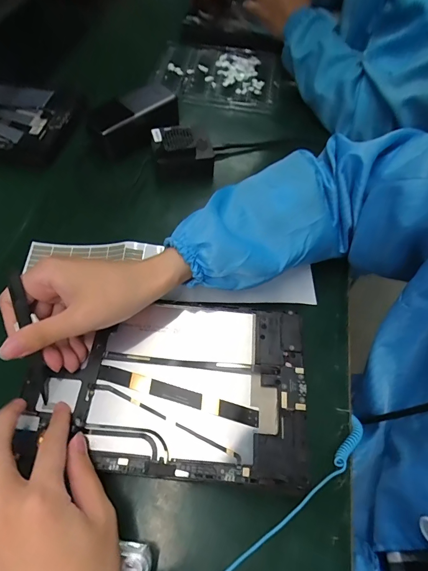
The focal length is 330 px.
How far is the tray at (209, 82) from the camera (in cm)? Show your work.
Edges: (156, 70), (279, 85)
True size across the line of sight ≈ 21.3 cm
Size in pixels = sqrt((279 - 156)^2 + (85 - 70)^2) = 124 px
Depth = focal length * true size / size in pixels = 330 * 21.3 / 124 = 56.7 cm
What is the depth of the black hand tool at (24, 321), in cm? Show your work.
Edges: (12, 273), (48, 399)
True size across the line of sight ≈ 10.4 cm
Size in pixels = sqrt((48 - 12)^2 + (399 - 273)^2) = 131 px
Depth = focal length * true size / size in pixels = 330 * 10.4 / 131 = 26.2 cm
